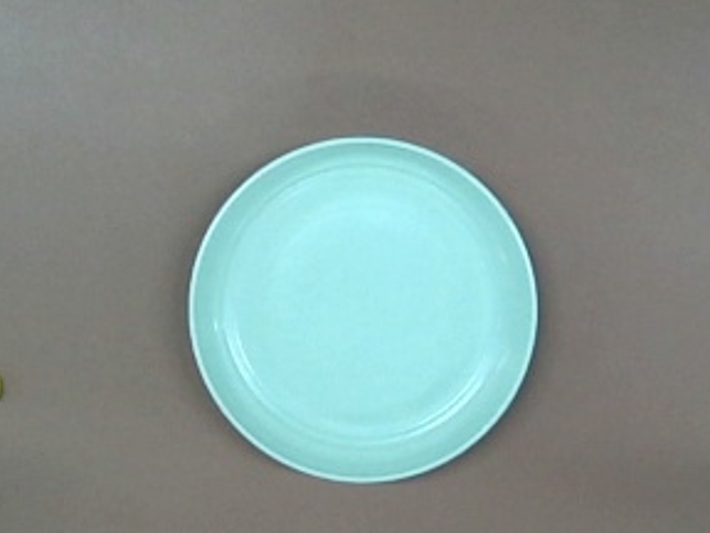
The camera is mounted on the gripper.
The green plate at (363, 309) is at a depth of 0.567 m.
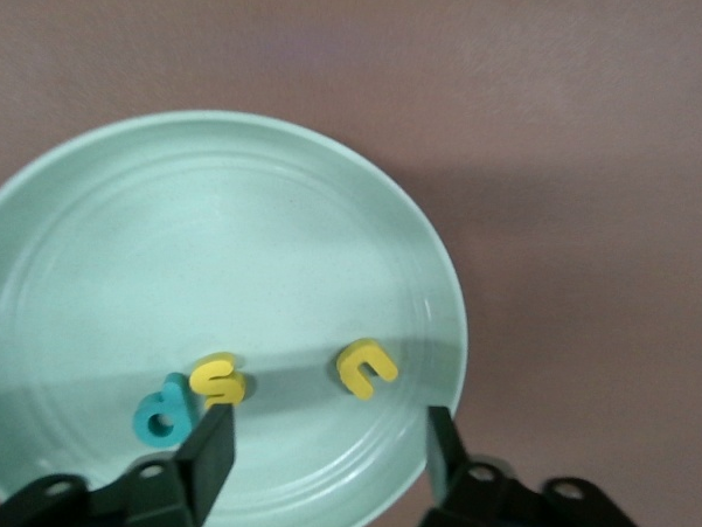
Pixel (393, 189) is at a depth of 0.167 m.
